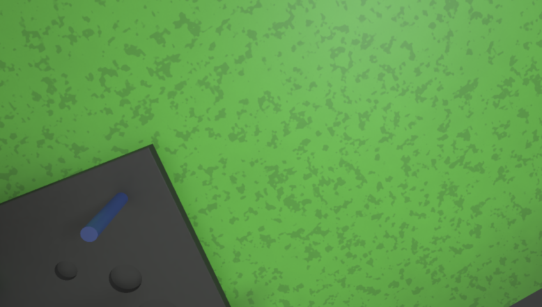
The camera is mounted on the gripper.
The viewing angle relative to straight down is 14°.
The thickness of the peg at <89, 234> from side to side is 0.7 centimetres.
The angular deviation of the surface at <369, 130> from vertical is 90°.
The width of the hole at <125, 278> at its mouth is 2.0 centimetres.
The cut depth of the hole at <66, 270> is 0.3 centimetres.
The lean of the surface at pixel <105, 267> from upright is 90°.
